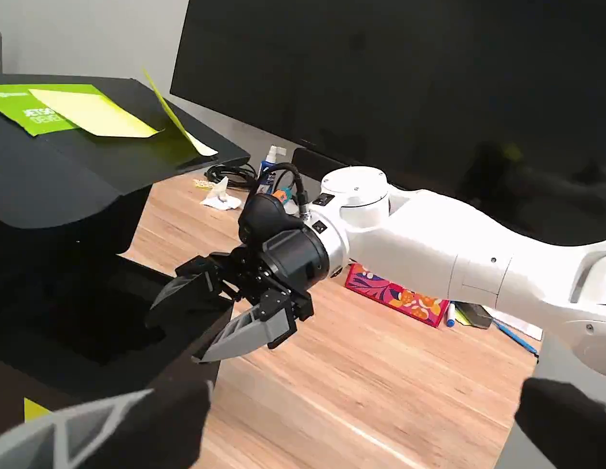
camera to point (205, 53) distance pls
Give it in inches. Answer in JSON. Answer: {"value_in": 62.1}
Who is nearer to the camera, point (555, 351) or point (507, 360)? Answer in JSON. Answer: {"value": "point (507, 360)"}
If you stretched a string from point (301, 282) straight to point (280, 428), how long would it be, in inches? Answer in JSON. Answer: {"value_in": 9.2}
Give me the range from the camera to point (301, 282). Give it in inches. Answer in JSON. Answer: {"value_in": 18.0}
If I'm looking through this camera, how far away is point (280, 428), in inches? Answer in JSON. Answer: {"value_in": 22.8}
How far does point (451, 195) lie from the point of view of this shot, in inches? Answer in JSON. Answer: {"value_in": 47.3}
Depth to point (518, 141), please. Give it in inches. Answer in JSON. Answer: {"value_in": 42.8}
